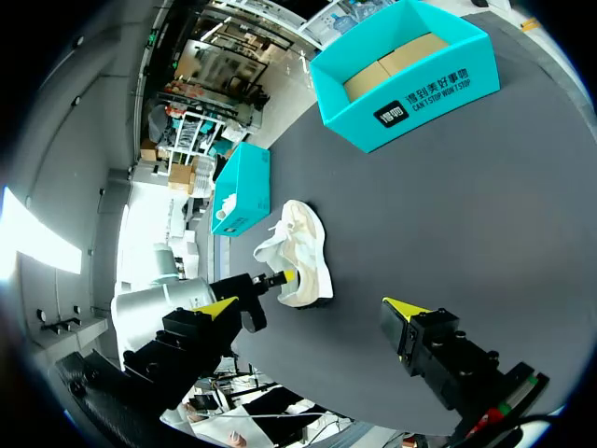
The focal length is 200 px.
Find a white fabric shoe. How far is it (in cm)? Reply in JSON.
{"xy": [295, 246], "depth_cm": 43.9}
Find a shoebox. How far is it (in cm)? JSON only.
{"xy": [243, 176], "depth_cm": 67.4}
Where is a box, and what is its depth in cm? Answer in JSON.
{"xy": [181, 173], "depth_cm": 240.3}
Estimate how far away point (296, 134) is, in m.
0.66
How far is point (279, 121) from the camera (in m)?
2.55
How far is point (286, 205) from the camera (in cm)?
52.5
